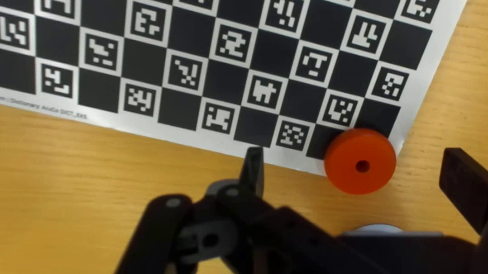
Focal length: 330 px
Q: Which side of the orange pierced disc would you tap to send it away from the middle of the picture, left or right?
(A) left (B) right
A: A
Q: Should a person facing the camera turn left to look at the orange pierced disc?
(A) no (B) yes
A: B
